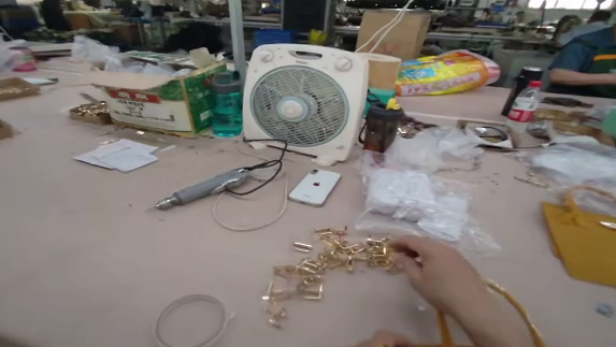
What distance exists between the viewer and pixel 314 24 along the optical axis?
14.303 ft

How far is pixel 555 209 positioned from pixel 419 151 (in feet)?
0.986

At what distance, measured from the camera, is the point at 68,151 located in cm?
86.6

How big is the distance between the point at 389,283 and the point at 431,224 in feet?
0.548

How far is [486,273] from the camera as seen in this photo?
0.548 meters

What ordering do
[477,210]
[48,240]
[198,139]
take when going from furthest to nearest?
[198,139] → [477,210] → [48,240]

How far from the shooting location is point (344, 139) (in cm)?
81.3

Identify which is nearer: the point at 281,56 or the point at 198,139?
the point at 281,56

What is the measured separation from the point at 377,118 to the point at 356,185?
21.1 centimetres

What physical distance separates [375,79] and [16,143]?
1145 millimetres

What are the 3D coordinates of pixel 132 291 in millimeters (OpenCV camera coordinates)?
(-244, 213, 507)

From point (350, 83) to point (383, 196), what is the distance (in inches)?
13.01

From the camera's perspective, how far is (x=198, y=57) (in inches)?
32.99

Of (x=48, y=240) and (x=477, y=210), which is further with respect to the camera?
(x=477, y=210)

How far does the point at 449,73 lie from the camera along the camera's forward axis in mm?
1534

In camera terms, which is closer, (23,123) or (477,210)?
(477,210)

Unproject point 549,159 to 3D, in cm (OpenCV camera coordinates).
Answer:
(62.8, -5.5, 89.0)

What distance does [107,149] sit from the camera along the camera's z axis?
87.4 cm

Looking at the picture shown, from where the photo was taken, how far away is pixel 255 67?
0.793 m

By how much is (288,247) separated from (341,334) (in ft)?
0.571

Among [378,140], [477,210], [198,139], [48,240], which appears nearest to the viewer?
[48,240]

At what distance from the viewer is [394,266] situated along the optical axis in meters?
0.569

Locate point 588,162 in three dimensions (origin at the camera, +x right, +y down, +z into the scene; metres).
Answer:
(0.711, -0.041, 0.873)
